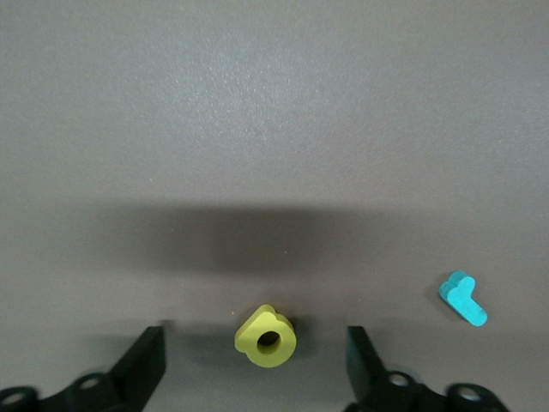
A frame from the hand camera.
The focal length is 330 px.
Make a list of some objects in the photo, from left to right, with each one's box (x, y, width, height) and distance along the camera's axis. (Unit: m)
yellow plastic ring: [235, 304, 62, 64], 0.160 m
cyan plastic piece: [439, 271, 48, 56], 0.156 m

